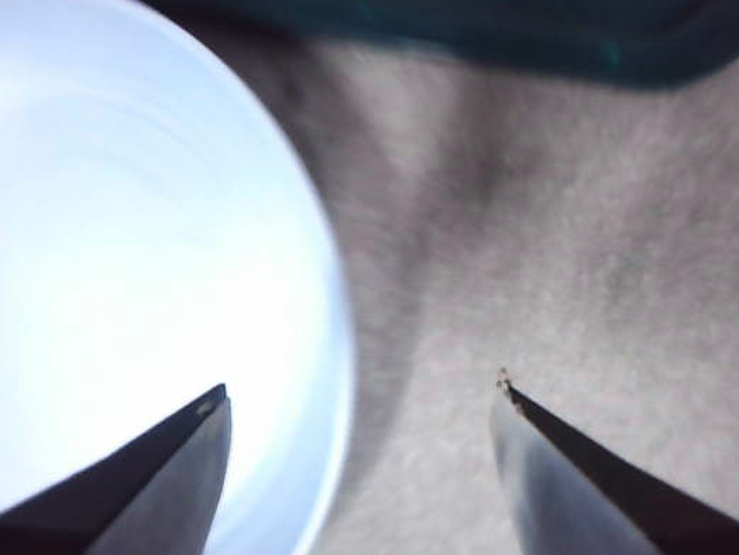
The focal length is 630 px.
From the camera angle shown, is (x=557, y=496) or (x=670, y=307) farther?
(x=670, y=307)

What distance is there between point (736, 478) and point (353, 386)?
0.100 m

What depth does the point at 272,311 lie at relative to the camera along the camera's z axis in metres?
0.185

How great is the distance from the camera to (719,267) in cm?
15.4

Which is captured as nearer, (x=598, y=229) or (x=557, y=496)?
(x=557, y=496)

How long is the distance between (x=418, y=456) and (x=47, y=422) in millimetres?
124

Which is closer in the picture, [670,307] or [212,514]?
[212,514]

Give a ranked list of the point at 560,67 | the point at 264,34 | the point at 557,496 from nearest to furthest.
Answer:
the point at 557,496 < the point at 560,67 < the point at 264,34

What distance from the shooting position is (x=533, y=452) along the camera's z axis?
0.109 m

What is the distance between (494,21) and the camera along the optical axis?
156 millimetres

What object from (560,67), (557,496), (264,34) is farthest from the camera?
(264,34)

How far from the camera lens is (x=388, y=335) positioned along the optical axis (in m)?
0.177

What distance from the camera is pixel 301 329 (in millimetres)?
183

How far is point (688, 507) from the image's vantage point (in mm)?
85

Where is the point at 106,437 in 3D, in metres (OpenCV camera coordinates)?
(-0.085, 0.051, 0.205)

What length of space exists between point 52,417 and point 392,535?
0.385 ft

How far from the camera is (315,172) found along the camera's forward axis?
17.7 centimetres

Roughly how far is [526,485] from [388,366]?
0.071 meters

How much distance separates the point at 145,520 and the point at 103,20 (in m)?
0.138

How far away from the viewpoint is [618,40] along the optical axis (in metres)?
0.150

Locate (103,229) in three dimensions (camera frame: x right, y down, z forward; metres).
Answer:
(-0.082, -0.015, 0.196)

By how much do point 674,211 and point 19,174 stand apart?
191mm

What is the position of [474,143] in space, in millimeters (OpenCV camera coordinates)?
(27, -35, 165)
